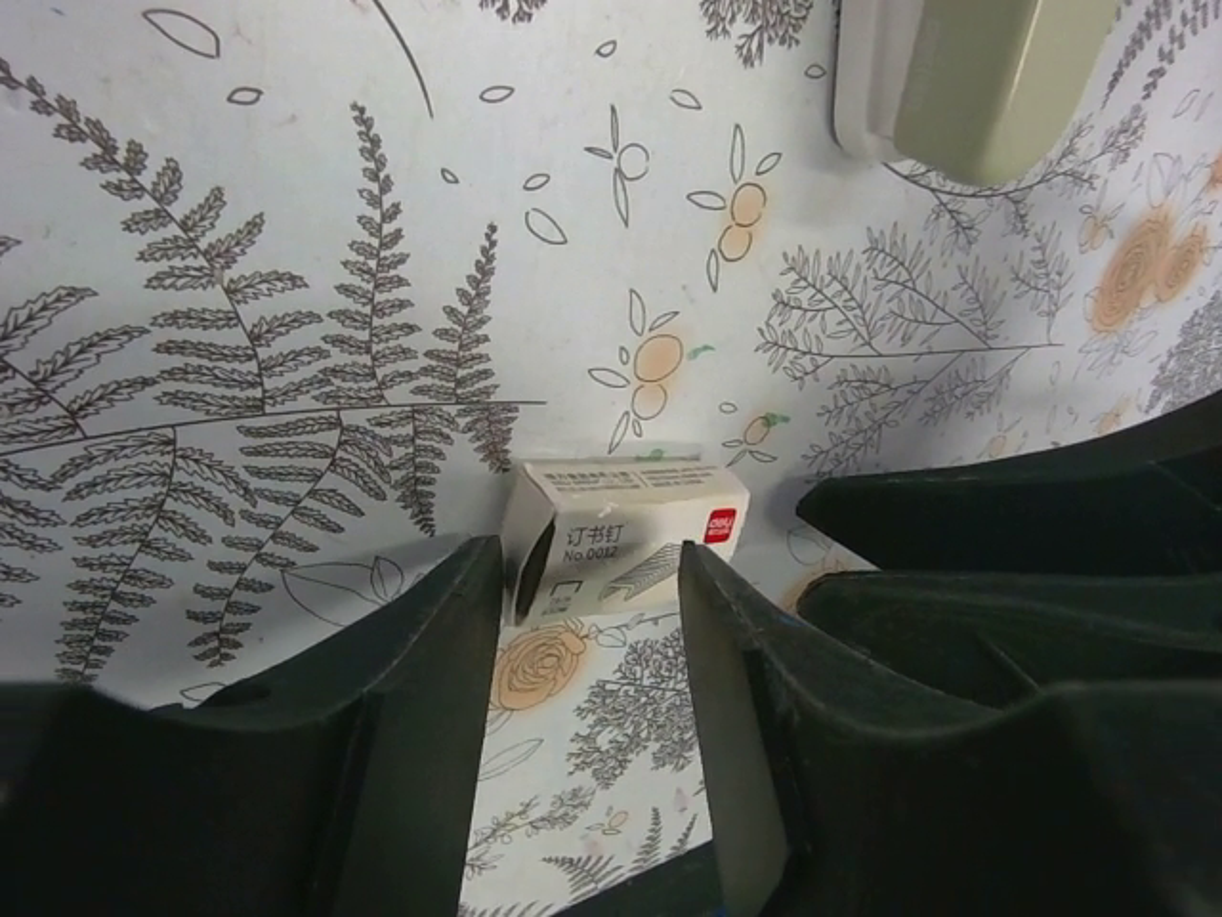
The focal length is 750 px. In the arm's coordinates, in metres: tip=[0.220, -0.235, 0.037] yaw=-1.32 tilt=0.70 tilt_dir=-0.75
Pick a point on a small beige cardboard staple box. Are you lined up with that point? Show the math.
Small beige cardboard staple box: at (596, 533)
Going straight down, the gripper lands at: (588, 555)
Gap right in the picture ≈ 0.002 m
Gap up in the picture ≈ 0.005 m
Picture right, in the arm's axes = (cos(yaw), sin(yaw)) = (cos(-1.32), sin(-1.32)) = (0.248, -0.969)
Picture up, in the arm's axes = (-sin(yaw), cos(yaw)) = (0.969, 0.248)
Move = gap right × picture right + gap up × picture up = 0.002 × (0.248, -0.969) + 0.005 × (0.969, 0.248) = (0.005, -0.001) m
Goal = tip + move = (0.220, -0.235) + (0.005, -0.001) = (0.225, -0.236) m
Length of the move = √(0.005² + (-0.001)²) = 0.005 m
Lined up (within 0.02 m)? 0.005 < 0.02, so yes
